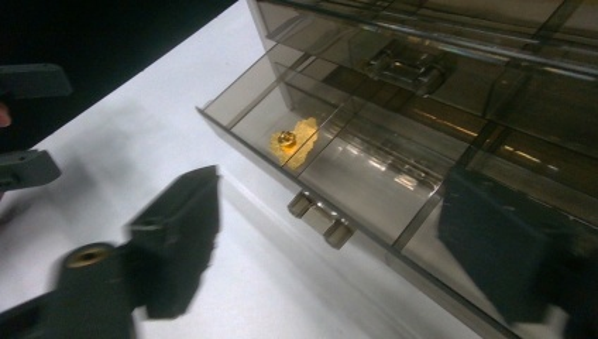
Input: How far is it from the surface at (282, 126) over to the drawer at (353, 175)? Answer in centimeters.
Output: around 8.1 cm
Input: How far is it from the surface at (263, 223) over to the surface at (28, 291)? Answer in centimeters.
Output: around 18.7 cm
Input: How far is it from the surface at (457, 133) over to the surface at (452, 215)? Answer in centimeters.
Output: around 7.4 cm
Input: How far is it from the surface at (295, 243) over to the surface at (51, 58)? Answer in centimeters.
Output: around 41.4 cm
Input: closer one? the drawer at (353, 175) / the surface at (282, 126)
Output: the drawer at (353, 175)
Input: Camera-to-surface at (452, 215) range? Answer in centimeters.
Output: around 8.6 cm
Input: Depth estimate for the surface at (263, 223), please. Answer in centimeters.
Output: around 21.1 cm
